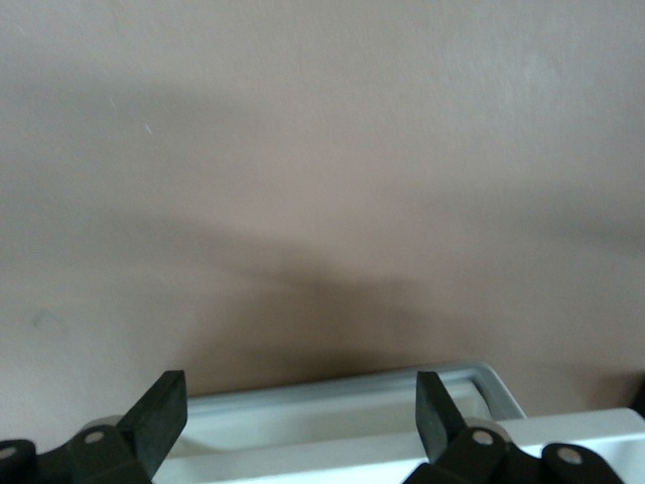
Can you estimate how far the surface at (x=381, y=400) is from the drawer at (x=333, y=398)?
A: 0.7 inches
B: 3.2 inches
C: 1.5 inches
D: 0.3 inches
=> C
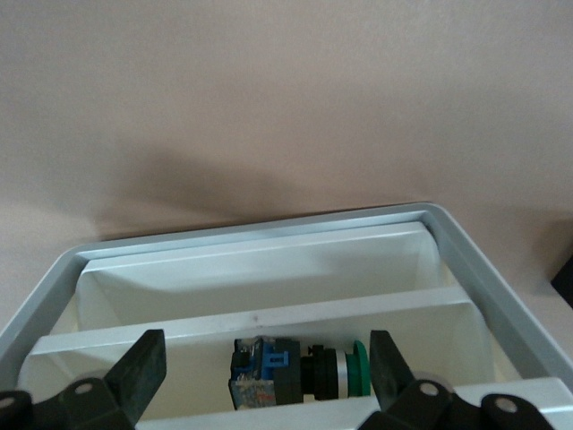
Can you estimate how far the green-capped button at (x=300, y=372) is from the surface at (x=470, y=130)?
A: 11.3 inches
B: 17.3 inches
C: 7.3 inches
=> C
